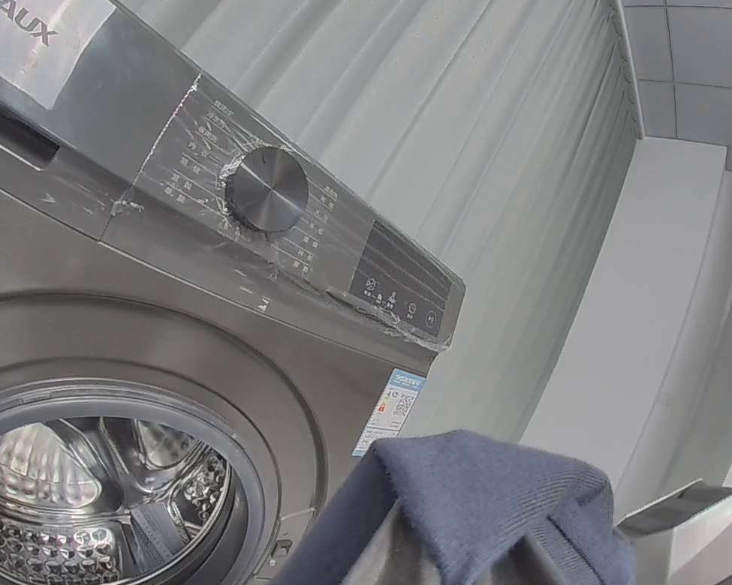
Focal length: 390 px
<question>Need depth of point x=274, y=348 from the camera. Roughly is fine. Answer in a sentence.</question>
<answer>From the viewpoint of this photo, point x=274, y=348 is 0.3 meters away.</answer>
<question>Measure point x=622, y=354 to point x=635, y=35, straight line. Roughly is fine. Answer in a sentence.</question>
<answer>A straight line from point x=622, y=354 to point x=635, y=35 would be 2.1 meters long.</answer>
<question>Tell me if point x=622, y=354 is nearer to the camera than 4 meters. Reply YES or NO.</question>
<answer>YES</answer>
